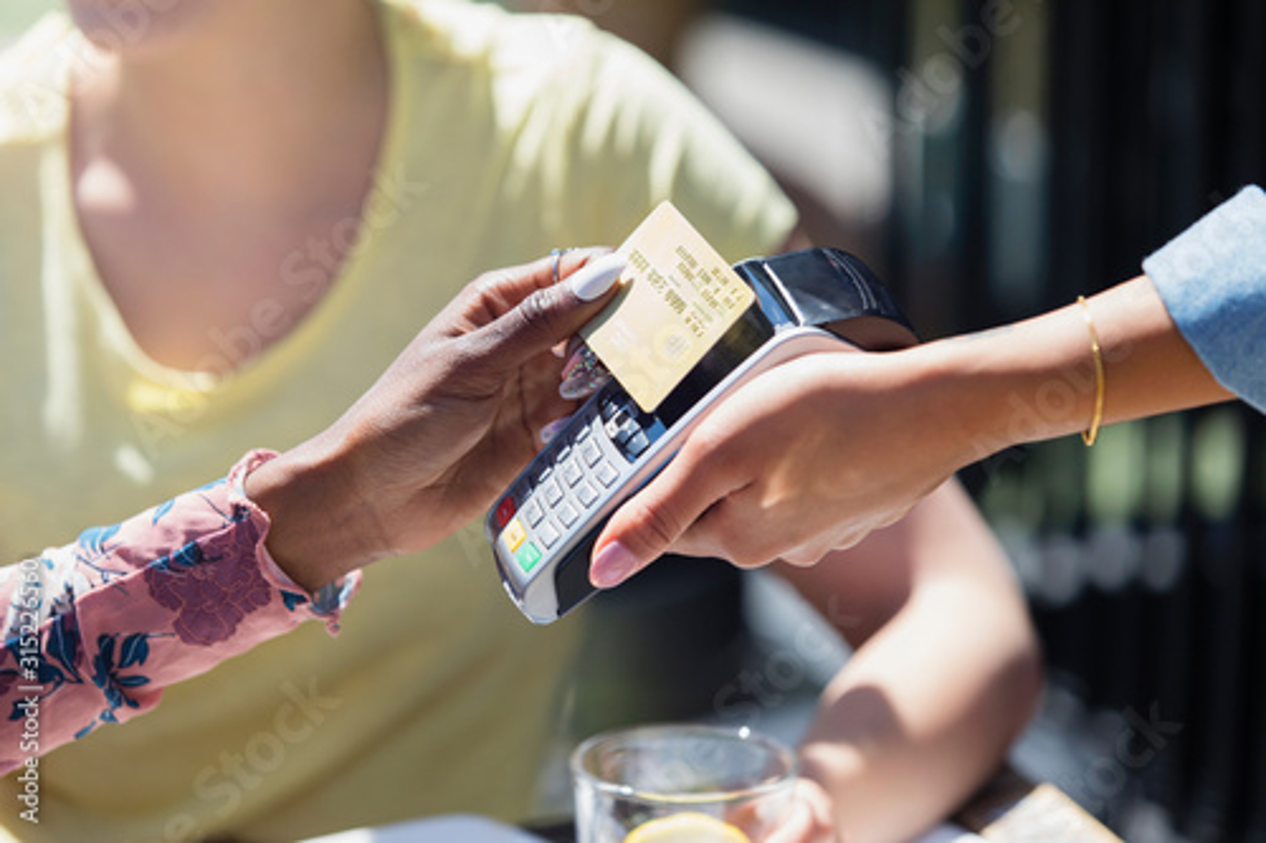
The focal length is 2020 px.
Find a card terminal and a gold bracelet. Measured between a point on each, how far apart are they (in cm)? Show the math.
Card terminal: at (651, 441), depth ≈ 77.4 cm
Gold bracelet: at (1097, 375), depth ≈ 77.9 cm
Gap in the image plane ≈ 17.4 cm
Depth gap = 77.9 - 77.4 = 0.5 cm
Distance = √(gap in the image plane² + depth gap²) = √(17.4² + 0.5²) = 17.4 cm
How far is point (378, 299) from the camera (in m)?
0.99
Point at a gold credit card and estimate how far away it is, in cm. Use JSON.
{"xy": [667, 307], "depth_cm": 76.8}
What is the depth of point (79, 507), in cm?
95.1
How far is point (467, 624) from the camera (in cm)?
102.9
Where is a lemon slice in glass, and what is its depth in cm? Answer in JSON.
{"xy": [687, 831], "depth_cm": 77.3}
